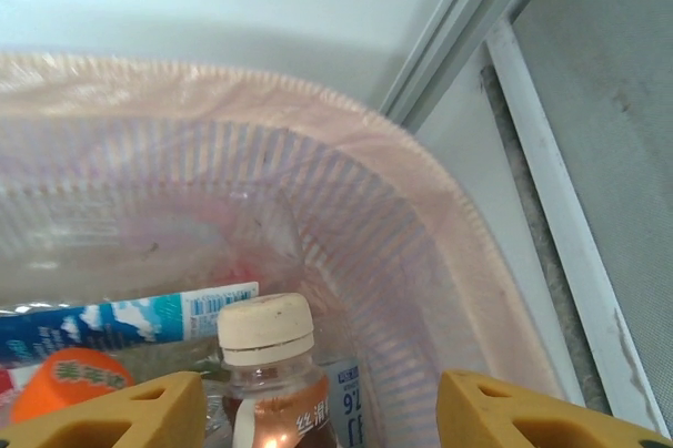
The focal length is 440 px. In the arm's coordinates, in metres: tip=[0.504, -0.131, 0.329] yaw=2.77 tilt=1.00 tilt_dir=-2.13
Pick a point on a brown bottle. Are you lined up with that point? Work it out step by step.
Brown bottle: pixel (279, 424)
Where the gripper would land if lowered vertically: (277, 420)
Offset right in the image ≈ 0.000 m
Offset up in the image ≈ -0.001 m
Image right, in the arm's axes = (cos(yaw), sin(yaw)) = (cos(2.77), sin(2.77)) = (-0.932, 0.363)
Image up, in the arm's axes = (-sin(yaw), cos(yaw)) = (-0.363, -0.932)
Move = offset right × image right + offset up × image up = 0.000 × (-0.932, 0.363) + (-0.001) × (-0.363, -0.932) = (0.000, 0.001) m
Goal = tip + move = (0.504, -0.131) + (0.000, 0.001) = (0.504, -0.130) m
Distance to move = √(0.000² + 0.001²) = 0.001 m
Lined up (within 0.02 m)? 0.001 < 0.02, so yes
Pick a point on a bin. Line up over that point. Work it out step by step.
Bin: pixel (429, 268)
Where the gripper would land if lowered vertically: (277, 420)
Offset right in the image ≈ 0.046 m
Offset up in the image ≈ 0.047 m
Image right, in the arm's axes = (cos(yaw), sin(yaw)) = (cos(2.77), sin(2.77)) = (-0.932, 0.363)
Image up, in the arm's axes = (-sin(yaw), cos(yaw)) = (-0.363, -0.932)
Move = offset right × image right + offset up × image up = 0.046 × (-0.932, 0.363) + 0.047 × (-0.363, -0.932) = (-0.060, -0.027) m
Goal = tip + move = (0.504, -0.131) + (-0.060, -0.027) = (0.444, -0.158) m
Distance to move = √((-0.060)² + (-0.027)²) = 0.066 m
Lined up to begin with (within 0.02 m)? 0.066 ≥ 0.02, so no
